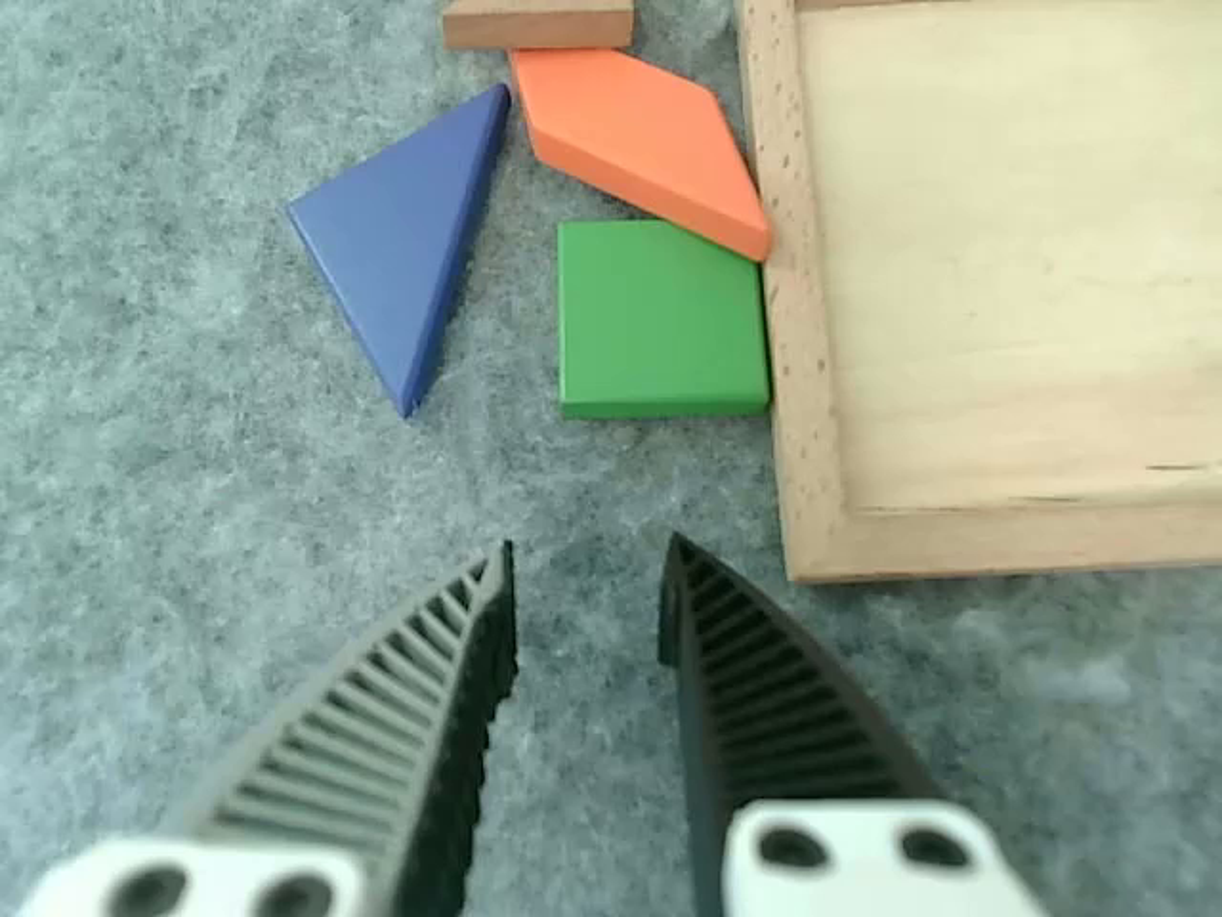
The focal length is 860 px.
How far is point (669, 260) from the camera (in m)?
0.146
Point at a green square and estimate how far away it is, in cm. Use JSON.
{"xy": [659, 318], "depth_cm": 14.4}
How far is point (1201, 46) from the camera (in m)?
0.153
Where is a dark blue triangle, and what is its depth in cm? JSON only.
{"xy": [403, 241], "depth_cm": 15.1}
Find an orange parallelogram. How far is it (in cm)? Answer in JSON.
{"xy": [638, 140], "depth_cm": 14.9}
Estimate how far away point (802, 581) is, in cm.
13.6
